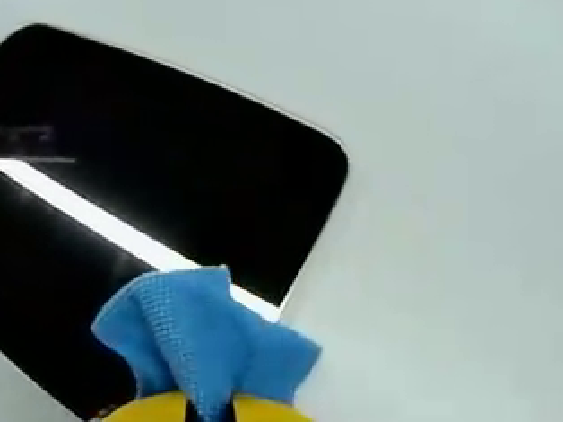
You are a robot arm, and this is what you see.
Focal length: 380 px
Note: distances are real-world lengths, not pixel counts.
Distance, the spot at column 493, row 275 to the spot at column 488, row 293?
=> 1.0 centimetres
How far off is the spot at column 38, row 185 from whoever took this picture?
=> 14.6 centimetres
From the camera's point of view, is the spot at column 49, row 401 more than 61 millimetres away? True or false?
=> True
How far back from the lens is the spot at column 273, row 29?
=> 21.0 centimetres
